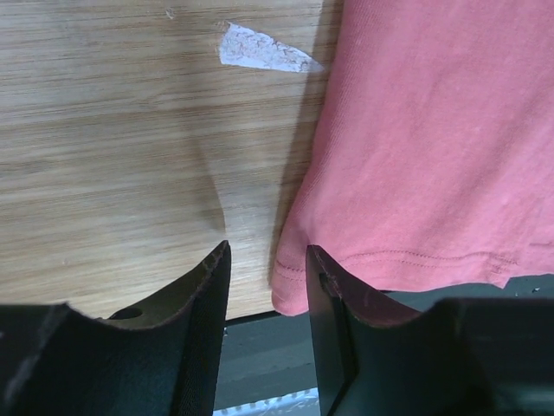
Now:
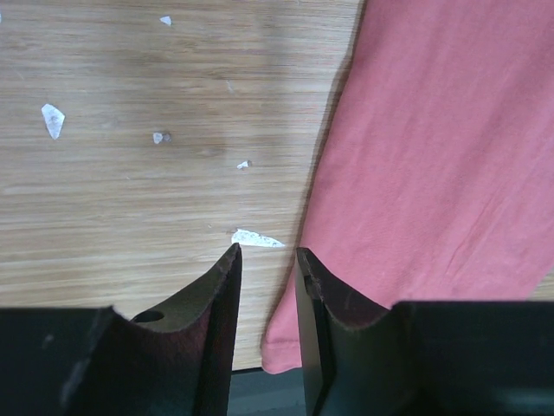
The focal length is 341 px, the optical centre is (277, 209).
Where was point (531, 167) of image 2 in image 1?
out of view
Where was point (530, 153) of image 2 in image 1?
out of view
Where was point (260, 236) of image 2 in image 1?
[275, 43]
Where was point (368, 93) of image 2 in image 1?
out of view
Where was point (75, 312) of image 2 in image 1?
on the gripper
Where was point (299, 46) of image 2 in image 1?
out of view
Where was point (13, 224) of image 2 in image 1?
out of view
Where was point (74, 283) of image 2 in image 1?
out of view
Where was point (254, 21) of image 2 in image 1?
out of view
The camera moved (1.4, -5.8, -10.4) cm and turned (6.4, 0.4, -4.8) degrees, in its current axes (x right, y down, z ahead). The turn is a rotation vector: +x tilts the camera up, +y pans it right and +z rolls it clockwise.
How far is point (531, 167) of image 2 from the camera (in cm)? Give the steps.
In image 1: out of view, so can't triangulate
Depth by eye: about 22.5 cm
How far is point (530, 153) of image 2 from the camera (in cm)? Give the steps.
In image 1: out of view, so can't triangulate
Depth by eye: about 21.8 cm
